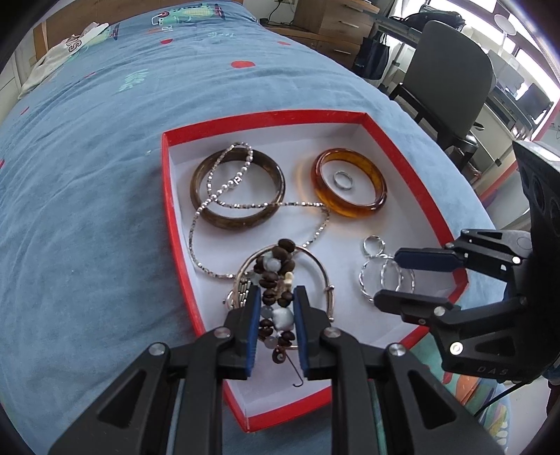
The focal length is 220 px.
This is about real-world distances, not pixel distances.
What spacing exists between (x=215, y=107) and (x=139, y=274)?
0.199 metres

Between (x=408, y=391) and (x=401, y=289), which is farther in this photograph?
(x=401, y=289)

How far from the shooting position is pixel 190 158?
164mm

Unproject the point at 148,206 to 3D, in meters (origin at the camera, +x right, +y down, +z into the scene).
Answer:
(-0.096, -0.022, 0.139)

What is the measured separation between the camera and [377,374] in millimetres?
63

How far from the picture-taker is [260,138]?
7.13 inches

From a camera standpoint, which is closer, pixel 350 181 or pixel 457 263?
pixel 457 263

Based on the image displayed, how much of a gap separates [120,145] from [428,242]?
31.9 centimetres

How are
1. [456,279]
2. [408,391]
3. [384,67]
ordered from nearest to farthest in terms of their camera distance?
[408,391], [456,279], [384,67]

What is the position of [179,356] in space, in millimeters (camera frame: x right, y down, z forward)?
(-38, 46, 67)

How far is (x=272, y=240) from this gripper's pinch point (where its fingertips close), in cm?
3.9

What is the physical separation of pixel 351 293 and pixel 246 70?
1.176 ft

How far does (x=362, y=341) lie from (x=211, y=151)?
194 mm

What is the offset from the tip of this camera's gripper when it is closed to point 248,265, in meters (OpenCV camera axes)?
(-0.019, -0.015, 0.008)

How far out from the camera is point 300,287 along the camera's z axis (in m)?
0.115

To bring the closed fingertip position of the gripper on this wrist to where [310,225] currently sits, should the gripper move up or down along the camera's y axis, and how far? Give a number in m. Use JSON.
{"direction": "up", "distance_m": 0.043}

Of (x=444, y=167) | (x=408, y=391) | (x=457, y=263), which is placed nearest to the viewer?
(x=408, y=391)

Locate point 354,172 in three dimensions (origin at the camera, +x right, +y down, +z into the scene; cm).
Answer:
(7.6, -6.3, 19.8)

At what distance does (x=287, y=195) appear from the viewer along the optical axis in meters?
0.173

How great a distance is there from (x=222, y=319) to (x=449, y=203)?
0.285m

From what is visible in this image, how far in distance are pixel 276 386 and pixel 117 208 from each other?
0.569 ft

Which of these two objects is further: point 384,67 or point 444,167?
point 384,67

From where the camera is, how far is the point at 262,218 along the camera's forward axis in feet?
0.496

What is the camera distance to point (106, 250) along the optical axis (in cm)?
12.0

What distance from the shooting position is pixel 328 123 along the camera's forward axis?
19.1cm

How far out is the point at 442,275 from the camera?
15.4 cm

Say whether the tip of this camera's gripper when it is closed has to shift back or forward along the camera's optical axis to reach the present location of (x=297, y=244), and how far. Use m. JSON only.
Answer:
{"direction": "forward", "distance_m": 0.026}
